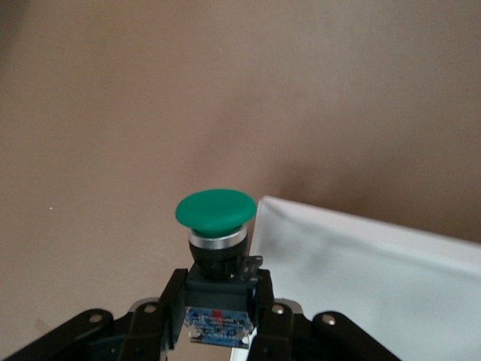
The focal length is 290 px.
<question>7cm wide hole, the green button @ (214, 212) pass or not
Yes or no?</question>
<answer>yes</answer>
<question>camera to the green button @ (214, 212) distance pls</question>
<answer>13.8cm</answer>
